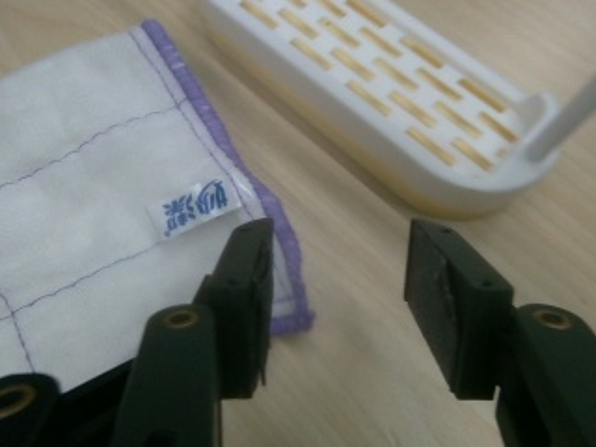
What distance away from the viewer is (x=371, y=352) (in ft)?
0.45

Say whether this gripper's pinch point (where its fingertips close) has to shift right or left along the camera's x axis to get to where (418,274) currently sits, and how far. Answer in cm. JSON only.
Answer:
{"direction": "right", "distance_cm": 1.8}

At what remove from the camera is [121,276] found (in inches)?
5.64

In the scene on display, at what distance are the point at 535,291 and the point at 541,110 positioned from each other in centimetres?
6.7

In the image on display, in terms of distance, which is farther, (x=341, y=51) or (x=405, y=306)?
(x=341, y=51)

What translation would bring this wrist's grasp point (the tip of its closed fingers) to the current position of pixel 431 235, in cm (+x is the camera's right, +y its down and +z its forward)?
(1.9, -0.4, -2.3)

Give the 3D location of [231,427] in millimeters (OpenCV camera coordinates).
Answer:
(-21, 64, 127)

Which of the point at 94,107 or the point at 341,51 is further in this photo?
the point at 341,51

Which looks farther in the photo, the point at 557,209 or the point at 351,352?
the point at 557,209

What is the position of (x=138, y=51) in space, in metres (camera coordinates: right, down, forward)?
(-0.058, -0.063, 0.148)

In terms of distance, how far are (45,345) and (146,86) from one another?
0.10 m

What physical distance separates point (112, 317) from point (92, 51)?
0.10 metres

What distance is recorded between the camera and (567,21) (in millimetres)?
200

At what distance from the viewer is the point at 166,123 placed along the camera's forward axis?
0.470 feet

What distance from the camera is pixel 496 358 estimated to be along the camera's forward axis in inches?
2.81

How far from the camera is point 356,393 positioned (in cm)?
13.2

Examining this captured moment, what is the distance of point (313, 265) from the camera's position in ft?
0.48

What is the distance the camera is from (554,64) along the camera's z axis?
0.621ft

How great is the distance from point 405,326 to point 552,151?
7.9 cm

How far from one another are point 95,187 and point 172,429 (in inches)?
4.68

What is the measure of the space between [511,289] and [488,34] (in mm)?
173

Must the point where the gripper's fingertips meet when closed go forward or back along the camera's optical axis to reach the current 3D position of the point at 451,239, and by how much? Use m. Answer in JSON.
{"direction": "back", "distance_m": 0.025}

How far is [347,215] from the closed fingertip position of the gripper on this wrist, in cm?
4.5

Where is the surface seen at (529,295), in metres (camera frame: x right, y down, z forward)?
(0.085, 0.026, 0.146)

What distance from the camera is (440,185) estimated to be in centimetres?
13.7
